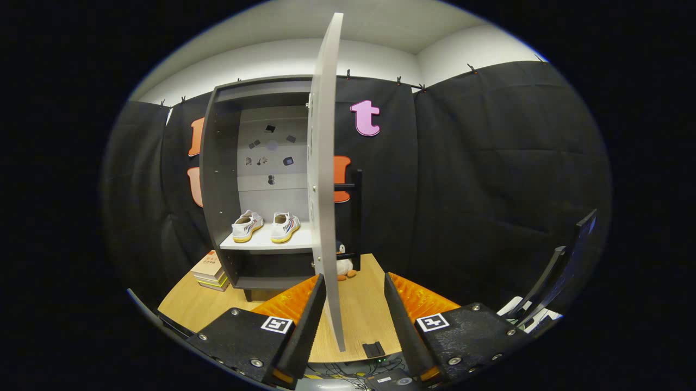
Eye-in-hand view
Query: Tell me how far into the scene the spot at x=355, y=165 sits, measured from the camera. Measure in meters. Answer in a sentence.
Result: The depth of the spot at x=355, y=165 is 0.999 m.
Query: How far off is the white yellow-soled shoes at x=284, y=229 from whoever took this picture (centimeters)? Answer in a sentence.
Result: Along the camera's viewing axis, the white yellow-soled shoes at x=284, y=229 is 54.3 cm out.
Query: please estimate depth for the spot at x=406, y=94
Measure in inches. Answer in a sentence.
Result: The camera sees the spot at x=406, y=94 at a depth of 37.7 in.
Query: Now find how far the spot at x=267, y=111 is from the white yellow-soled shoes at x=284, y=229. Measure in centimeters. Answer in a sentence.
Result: The distance from the white yellow-soled shoes at x=284, y=229 to the spot at x=267, y=111 is 62.6 cm.
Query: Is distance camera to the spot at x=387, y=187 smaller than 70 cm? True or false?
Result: false
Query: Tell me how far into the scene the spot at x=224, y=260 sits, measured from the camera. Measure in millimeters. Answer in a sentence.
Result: Along the camera's viewing axis, the spot at x=224, y=260 is 468 mm out.
